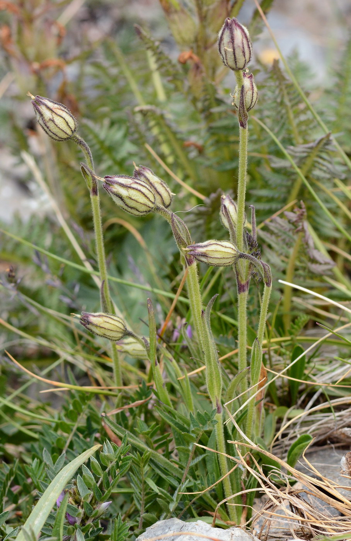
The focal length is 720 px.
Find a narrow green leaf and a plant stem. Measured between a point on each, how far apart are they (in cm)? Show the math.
Narrow green leaf: at (298, 449), depth ≈ 21.4 cm
Plant stem: at (210, 363), depth ≈ 20.7 cm
Offset across the image ≈ 3.8 cm
Depth offset = 21.4 - 20.7 = 0.7 cm
Straight-line distance = √(offset across the image² + depth offset²) = √(3.8² + 0.7²) = 3.9 cm
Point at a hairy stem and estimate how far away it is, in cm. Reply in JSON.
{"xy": [100, 256], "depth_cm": 22.4}
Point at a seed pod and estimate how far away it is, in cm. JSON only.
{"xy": [234, 45], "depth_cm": 19.1}
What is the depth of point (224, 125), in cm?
29.7
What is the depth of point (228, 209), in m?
0.216
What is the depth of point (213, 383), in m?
0.208
